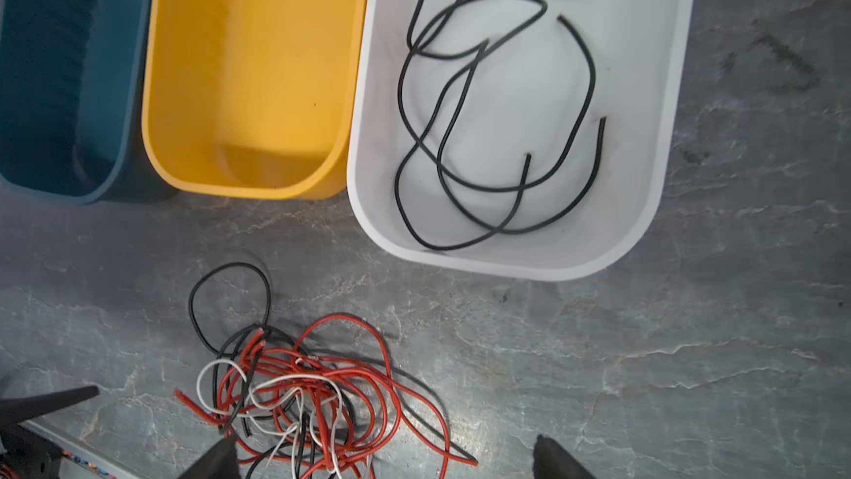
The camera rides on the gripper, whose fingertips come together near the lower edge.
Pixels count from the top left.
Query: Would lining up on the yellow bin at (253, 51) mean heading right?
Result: nope
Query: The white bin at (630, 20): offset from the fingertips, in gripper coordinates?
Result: right 6.0 inches, up 4.9 inches, forward 7.2 inches
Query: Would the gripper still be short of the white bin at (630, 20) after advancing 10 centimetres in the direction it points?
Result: yep
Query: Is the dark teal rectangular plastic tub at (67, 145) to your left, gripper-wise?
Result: yep
